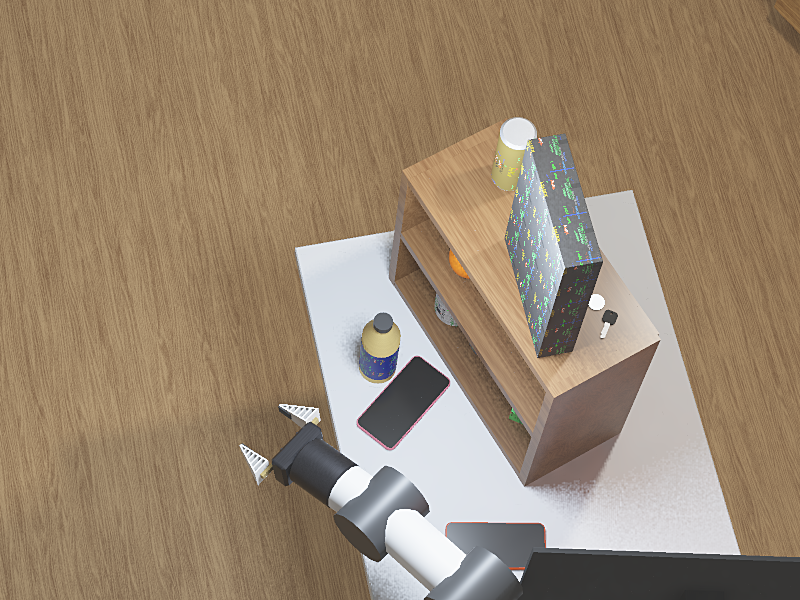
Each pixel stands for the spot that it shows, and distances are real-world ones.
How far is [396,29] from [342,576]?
1.218 metres

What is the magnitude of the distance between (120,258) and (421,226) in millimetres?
1140

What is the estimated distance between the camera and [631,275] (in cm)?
345.5

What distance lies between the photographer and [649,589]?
294.7 centimetres

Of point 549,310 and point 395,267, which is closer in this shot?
point 549,310

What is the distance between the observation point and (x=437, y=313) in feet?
11.060

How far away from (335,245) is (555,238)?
780mm

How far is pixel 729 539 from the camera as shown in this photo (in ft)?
10.740

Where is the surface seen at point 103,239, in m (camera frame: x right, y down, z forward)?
(-0.598, -0.122, 4.240)

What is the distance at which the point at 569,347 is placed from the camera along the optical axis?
296.7 cm

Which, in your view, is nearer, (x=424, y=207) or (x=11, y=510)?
(x=424, y=207)

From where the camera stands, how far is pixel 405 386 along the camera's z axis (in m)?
3.340

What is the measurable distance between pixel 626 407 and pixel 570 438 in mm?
103

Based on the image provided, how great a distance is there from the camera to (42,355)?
162.47 inches

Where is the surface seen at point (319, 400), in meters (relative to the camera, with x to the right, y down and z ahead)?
(-0.158, 0.197, 4.122)

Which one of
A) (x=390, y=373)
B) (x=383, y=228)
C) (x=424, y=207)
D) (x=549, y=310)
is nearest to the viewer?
(x=549, y=310)

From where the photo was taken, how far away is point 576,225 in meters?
2.737
